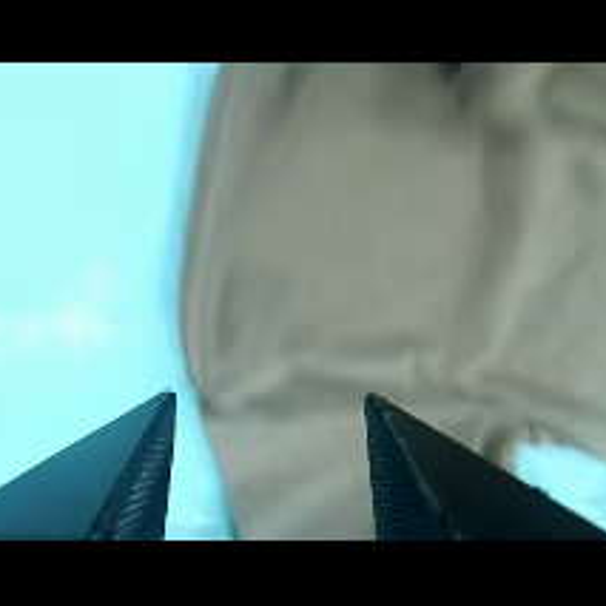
[INFO] the spot at pixel (502,169)/the spot at pixel (86,186) farther from lens: spot at pixel (502,169)
[INFO] the spot at pixel (192,257) ↔ the spot at pixel (248,519) distance (cm): 17
[INFO] depth at the spot at pixel (89,294) (cm): 24
[INFO] measured depth of the spot at pixel (507,149) (cm): 27
[INFO] range the spot at pixel (507,149) to the spot at pixel (132,337) (cm): 16
[INFO] farther from lens, the spot at pixel (192,257) or the spot at pixel (248,519): spot at pixel (248,519)
[INFO] the spot at pixel (132,337) depth from viewpoint (cm): 26
